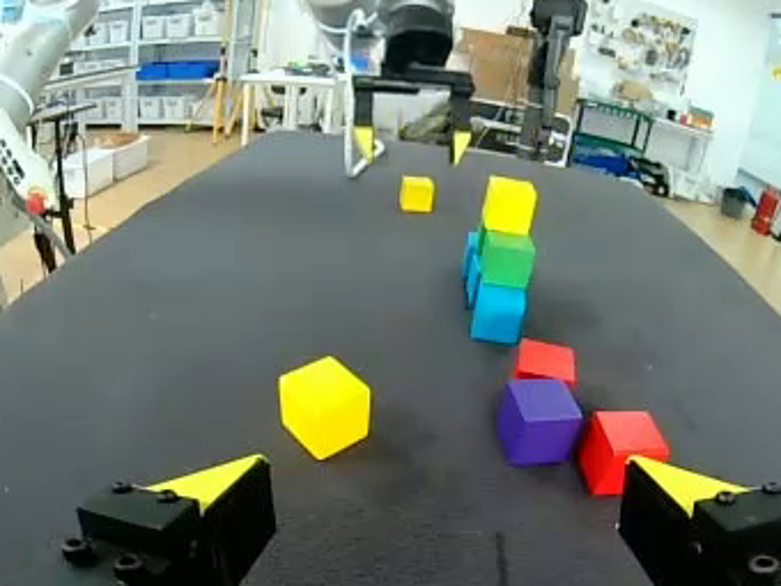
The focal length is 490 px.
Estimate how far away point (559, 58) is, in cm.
248.2
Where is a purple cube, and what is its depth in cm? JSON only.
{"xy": [538, 423], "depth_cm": 21.0}
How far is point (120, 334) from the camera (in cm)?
24.6
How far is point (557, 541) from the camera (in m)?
0.185
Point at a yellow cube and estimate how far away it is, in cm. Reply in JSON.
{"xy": [325, 401], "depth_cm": 19.6}
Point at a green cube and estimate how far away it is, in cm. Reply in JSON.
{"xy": [508, 253], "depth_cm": 30.8}
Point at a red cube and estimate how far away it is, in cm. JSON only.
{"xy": [621, 435], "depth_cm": 20.8}
